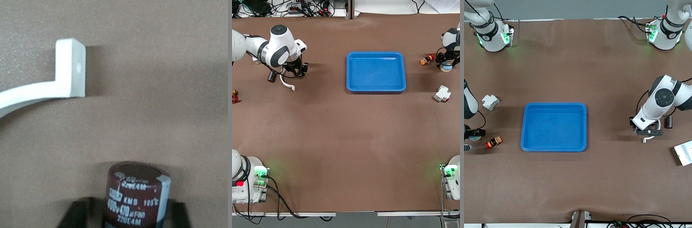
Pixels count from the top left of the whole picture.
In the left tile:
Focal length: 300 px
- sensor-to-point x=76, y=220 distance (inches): 5.7
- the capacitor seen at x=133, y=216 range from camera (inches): 5.1
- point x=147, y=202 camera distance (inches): 5.1
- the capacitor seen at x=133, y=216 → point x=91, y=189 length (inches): 1.5
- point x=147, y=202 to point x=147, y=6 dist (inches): 3.6
